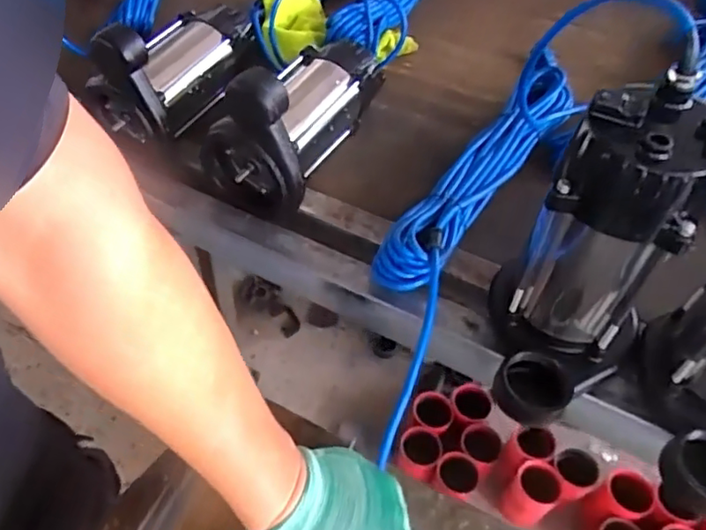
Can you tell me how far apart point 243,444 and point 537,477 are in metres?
0.95

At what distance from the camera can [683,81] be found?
1.288ft

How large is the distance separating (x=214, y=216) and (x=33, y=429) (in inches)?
10.93

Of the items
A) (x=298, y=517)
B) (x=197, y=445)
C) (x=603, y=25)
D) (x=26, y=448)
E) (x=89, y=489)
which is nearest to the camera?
(x=197, y=445)

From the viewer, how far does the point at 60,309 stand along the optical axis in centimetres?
25.8

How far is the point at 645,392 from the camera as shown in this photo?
0.52m

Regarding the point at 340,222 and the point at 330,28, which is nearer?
the point at 340,222

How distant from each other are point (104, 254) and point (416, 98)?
0.59m

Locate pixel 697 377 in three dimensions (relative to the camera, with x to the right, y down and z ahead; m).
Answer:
(0.257, 0.084, 0.495)

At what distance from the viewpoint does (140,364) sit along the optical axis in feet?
0.93

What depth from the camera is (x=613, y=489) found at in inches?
44.37

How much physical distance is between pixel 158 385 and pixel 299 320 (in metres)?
1.17

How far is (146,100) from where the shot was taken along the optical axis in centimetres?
60.3

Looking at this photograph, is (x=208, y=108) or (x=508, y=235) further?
(x=508, y=235)

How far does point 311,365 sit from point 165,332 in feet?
3.91

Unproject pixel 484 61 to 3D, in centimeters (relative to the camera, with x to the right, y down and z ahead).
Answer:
(17.0, -26.9, 79.9)

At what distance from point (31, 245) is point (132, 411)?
115mm

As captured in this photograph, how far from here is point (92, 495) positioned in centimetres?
62.9

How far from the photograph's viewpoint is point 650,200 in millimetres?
388

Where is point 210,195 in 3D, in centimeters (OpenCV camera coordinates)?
(-15.9, -7.7, 64.5)

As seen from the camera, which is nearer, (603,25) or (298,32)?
(298,32)

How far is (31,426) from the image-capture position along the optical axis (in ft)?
1.85

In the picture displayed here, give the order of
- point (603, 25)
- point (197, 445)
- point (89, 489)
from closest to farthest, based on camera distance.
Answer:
point (197, 445) < point (89, 489) < point (603, 25)
